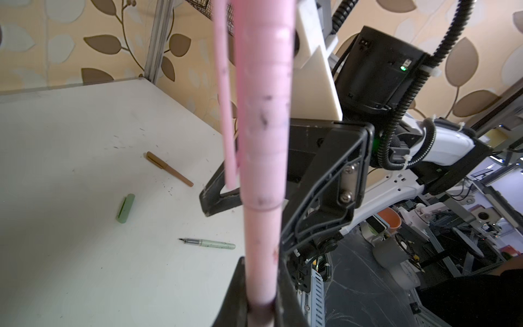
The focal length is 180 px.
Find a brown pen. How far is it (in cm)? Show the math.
Location: (151, 157)
Edges: (146, 154), (192, 186)
Span in the image = sqrt((192 - 146)^2 + (186 - 154)^2) = 56 px
True span ≈ 13.6 cm
Distance from the camera = focal length * true span / span in the image = 180 * 13.6 / 56 = 43.7 cm
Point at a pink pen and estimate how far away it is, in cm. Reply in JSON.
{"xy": [264, 18], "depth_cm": 3.9}
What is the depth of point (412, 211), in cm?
113.2
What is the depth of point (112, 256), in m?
0.30
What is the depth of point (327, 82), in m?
0.12
